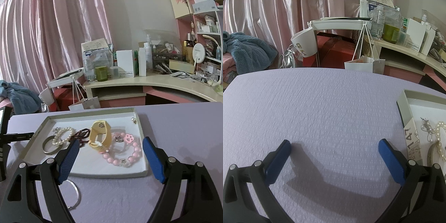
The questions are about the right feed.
**Determine whether the point at <381, 146> is positioned farther from the camera than the point at <422, 115>. Return JSON.**
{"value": false}

**Along the viewing direction, how far away is the table at <318, 109> (inches)? Return JSON.**
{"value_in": 5.7}

**Tell me the distance between the camera and the point at <264, 97>. In inches, please. Return JSON.**
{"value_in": 6.4}

**Could you estimate how far the point at <406, 74> is from the camera (inches)? Return JSON.**
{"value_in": 18.9}

**How much distance lies between the point at <300, 103> and the point at <381, 146>, point to point (inches)? Return JSON.**
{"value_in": 4.9}

**How far from the camera would you say the point at <300, 103> is (inches)? Return JSON.**
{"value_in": 6.0}

**Estimate how far the point at <351, 121> lies from the table at <318, 109> in the physical scene. In inches, please. Return JSON.**
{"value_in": 1.9}

